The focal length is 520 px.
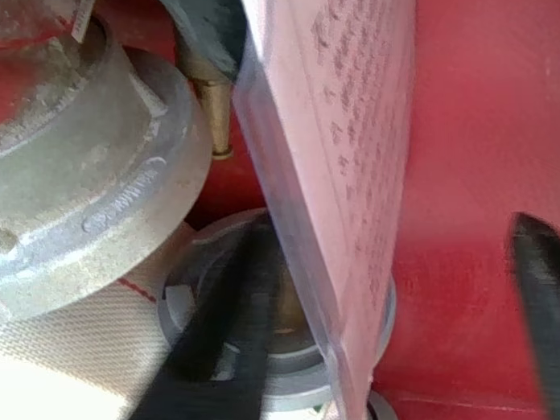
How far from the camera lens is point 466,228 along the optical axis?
0.870 feet

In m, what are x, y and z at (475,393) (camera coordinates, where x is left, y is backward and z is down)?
(-0.163, -0.412, 0.154)

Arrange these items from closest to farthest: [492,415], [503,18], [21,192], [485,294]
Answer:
[21,192]
[503,18]
[485,294]
[492,415]

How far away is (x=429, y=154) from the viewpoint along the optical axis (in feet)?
0.769

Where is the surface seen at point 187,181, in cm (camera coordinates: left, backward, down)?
(2.8, -16.8, -0.9)

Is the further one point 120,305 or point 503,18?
point 120,305

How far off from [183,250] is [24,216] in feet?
0.395

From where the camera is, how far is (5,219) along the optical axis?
0.486ft

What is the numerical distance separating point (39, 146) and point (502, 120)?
0.169 meters

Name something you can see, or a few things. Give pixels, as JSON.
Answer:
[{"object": "sleeved white inspection card", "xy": [339, 153]}]

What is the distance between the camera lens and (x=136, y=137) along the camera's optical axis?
0.161m

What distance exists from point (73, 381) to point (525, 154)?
0.210 metres

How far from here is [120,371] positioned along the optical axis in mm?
223

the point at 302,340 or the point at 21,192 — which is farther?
the point at 302,340

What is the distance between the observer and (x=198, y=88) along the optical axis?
0.617 ft

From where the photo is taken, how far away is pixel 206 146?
0.588 ft

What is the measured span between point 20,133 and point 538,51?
16.9 cm

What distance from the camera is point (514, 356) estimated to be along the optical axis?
1.165 ft
